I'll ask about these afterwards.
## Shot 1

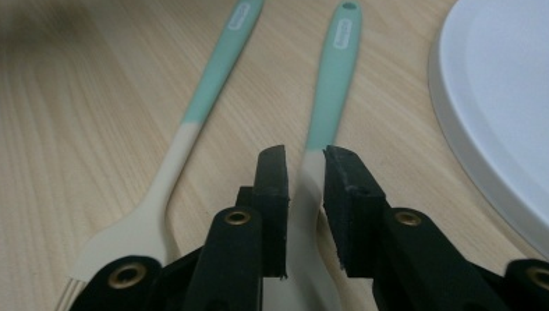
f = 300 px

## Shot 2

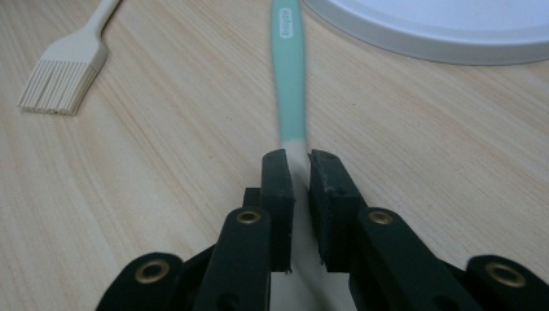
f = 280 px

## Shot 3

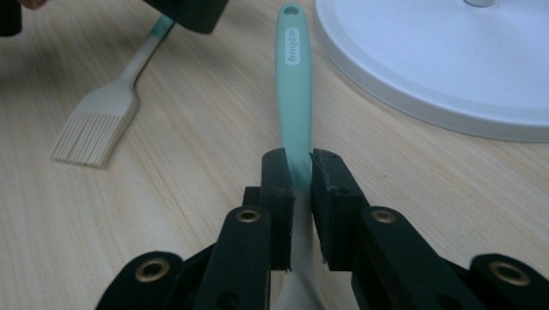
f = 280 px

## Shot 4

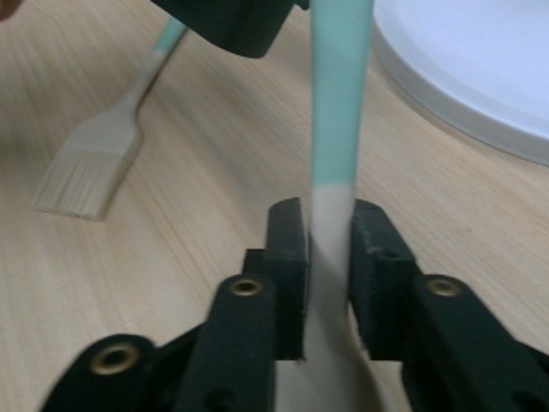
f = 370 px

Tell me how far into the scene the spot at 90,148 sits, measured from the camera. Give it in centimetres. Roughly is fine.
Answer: Roughly 16 centimeters.
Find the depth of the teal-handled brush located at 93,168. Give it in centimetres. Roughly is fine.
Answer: 16 centimeters from the camera.
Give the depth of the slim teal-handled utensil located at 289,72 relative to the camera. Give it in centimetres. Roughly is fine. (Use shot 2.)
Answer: About 14 centimeters from the camera.
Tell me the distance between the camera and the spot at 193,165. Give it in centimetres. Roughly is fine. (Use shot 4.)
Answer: The camera is 16 centimeters from the spot at 193,165.
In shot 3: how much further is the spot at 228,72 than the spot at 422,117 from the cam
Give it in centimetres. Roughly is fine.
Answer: 3 centimeters farther.
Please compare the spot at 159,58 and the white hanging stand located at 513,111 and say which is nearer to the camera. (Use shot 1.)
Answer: The white hanging stand located at 513,111, by the look of it.
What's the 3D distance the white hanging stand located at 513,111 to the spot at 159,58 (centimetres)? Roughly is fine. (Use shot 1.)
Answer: Somewhere around 17 centimeters.
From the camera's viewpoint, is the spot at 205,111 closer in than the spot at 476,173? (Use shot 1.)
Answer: no
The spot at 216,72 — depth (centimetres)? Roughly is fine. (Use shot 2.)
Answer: The camera is 15 centimeters from the spot at 216,72.
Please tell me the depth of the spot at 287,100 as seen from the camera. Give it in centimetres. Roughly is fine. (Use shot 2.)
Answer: That's 13 centimeters.
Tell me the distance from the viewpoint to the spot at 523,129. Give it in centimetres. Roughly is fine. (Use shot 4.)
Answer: 13 centimeters or so.
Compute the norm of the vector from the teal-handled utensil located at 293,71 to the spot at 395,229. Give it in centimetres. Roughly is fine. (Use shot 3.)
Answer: It's about 7 centimeters.
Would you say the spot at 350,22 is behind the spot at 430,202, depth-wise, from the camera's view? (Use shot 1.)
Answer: yes
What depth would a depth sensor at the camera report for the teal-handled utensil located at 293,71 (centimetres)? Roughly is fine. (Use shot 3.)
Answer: I'd estimate 11 centimeters.
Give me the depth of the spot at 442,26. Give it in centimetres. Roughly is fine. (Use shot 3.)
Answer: It's 17 centimeters away.
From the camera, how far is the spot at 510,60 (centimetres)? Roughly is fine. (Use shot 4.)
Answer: Close to 15 centimeters.
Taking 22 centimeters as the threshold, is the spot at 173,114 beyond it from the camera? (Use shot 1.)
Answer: no
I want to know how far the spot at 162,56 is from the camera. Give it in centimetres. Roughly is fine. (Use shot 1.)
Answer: It's 16 centimeters away.
